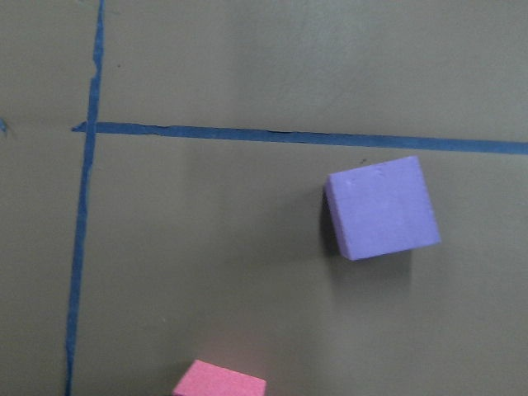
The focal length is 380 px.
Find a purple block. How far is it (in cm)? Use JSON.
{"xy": [382, 212], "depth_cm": 25.5}
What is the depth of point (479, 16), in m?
0.317
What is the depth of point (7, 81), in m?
0.353
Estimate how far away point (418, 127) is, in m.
0.315
